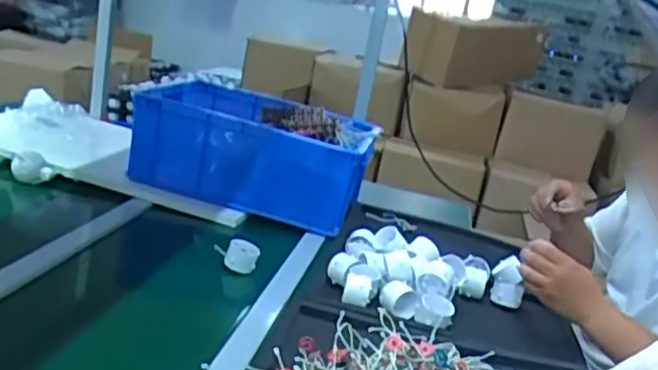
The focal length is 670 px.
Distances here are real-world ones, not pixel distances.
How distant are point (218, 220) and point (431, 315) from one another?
20.76 inches

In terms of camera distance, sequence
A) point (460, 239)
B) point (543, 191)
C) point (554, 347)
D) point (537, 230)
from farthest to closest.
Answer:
point (537, 230), point (460, 239), point (543, 191), point (554, 347)

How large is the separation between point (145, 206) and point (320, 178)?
35.6cm

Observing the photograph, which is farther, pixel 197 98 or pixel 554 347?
pixel 197 98

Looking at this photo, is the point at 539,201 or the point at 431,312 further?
the point at 539,201

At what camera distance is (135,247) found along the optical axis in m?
1.269

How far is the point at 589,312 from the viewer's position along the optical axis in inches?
40.04

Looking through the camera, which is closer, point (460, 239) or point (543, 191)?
point (543, 191)

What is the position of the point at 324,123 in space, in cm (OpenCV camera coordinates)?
(-0.9, -12.7, 136.9)

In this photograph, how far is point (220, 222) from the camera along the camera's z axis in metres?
1.346

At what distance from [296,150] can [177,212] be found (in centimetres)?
28.7

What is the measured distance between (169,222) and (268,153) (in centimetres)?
24.5

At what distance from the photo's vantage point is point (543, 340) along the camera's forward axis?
1.027 metres

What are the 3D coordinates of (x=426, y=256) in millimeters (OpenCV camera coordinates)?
(159, 118, 1091)

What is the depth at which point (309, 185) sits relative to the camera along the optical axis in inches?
52.54

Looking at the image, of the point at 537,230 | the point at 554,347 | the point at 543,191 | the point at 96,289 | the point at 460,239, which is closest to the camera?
the point at 554,347

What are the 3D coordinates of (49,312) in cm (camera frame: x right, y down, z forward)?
(-52.5, 23.9, 125.2)

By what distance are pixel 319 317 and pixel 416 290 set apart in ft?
0.544

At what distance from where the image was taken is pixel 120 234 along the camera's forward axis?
3.977ft

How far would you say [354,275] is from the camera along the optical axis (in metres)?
1.039

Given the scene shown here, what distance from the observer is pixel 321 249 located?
1.264m

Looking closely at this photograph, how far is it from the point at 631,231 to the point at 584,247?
3.64 inches

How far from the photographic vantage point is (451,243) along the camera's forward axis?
4.702ft
